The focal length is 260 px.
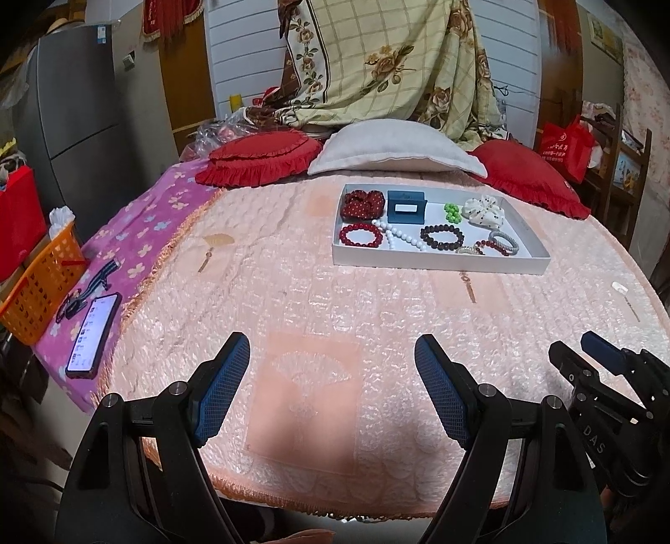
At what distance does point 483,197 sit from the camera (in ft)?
1.39

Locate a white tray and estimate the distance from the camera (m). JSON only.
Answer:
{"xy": [440, 264], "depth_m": 0.322}

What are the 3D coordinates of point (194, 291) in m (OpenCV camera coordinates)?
(-0.191, 0.024, 0.323)

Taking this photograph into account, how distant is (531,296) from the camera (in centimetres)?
27.7

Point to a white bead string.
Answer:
(396, 232)

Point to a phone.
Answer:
(93, 335)

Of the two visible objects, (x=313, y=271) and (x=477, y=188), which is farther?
(x=477, y=188)

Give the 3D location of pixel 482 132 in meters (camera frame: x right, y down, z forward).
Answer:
(0.697, -0.654, 0.909)

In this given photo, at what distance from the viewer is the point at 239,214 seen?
1.577 feet

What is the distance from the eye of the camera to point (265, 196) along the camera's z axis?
1.744 feet

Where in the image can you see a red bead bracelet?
(361, 235)

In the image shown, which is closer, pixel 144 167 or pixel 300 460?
pixel 300 460

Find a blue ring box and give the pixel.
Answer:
(406,207)

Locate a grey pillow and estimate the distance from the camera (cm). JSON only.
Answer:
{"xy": [396, 149], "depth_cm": 53.2}

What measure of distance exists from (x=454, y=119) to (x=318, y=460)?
123.8cm

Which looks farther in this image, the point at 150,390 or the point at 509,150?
the point at 509,150

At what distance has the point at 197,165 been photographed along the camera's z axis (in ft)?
2.53

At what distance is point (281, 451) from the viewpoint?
6.83 inches

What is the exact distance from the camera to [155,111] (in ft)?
3.56

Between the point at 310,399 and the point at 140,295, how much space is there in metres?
0.31

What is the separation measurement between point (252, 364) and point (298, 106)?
1052 mm

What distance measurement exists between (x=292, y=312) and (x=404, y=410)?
162 mm

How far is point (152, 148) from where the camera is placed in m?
1.27
